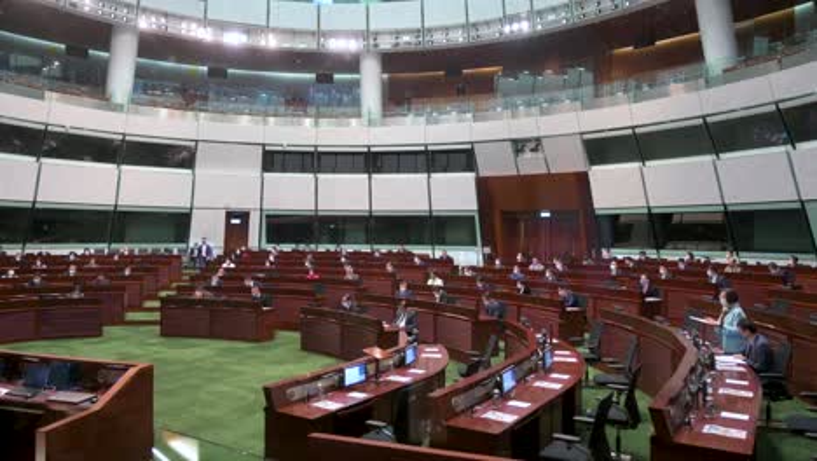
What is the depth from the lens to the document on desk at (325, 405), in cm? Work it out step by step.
Edge pixels: (313, 402), (341, 408)
Real size across the line of sight ≈ 29.5 cm
Size in the image = √((341 − 313)² + (408 − 402)²) = 29 px
Focal length ≈ 570 px
Distance from the camera = focal length × real size / size in the image = 570 × 29.5 / 29 = 579.8 cm
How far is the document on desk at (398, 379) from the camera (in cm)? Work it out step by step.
Edge pixels: (385, 377), (412, 381)
Real size across the line of sight ≈ 32.4 cm
Size in the image = √((412 − 385)² + (381 − 377)²) = 27 px
Distance from the camera = focal length × real size / size in the image = 570 × 32.4 / 27 = 684.0 cm
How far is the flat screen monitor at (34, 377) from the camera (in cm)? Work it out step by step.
Edge pixels: (23, 375), (49, 375)
Real size across the line of sight ≈ 28.6 cm
Size in the image = 49 − 23 = 26 px
Distance from the camera = focal length × real size / size in the image = 570 × 28.6 / 26 = 627.0 cm
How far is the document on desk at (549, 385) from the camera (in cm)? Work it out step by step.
Edge pixels: (533, 382), (562, 387)
Real size across the line of sight ≈ 32.5 cm
Size in the image = √((562 − 533)² + (387 − 382)²) = 29 px
Distance from the camera = focal length × real size / size in the image = 570 × 32.5 / 29 = 638.8 cm
